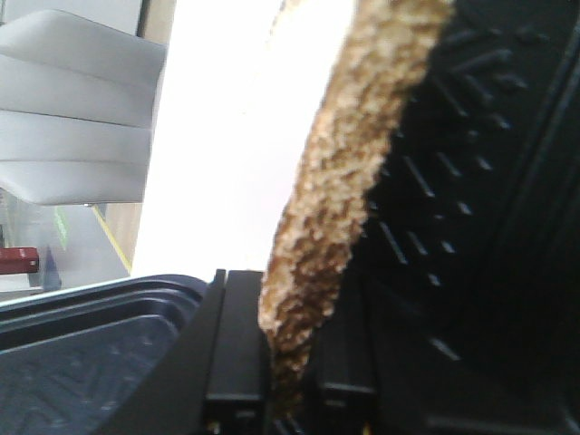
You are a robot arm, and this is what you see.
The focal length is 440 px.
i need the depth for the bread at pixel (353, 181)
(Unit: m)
Roughly 0.075 m.
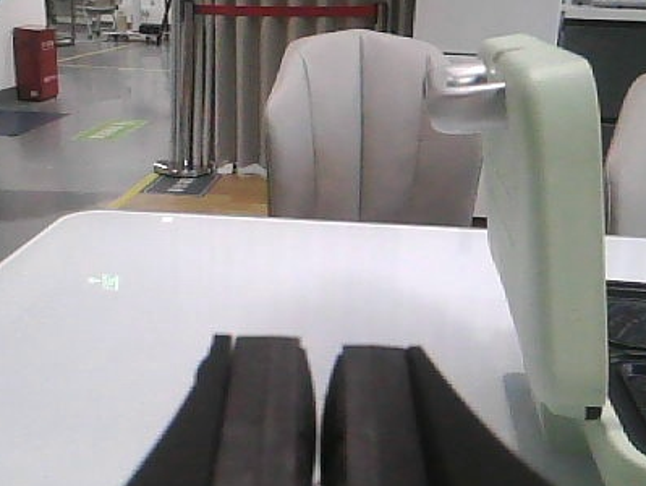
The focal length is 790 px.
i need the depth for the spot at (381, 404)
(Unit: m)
Roughly 0.099 m.
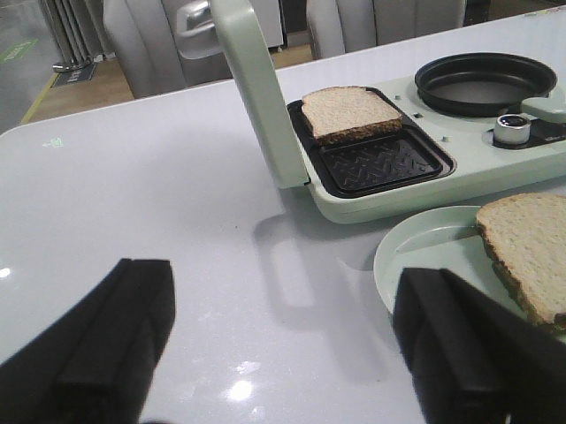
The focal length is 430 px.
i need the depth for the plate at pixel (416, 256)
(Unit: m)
Roughly 0.421 m.
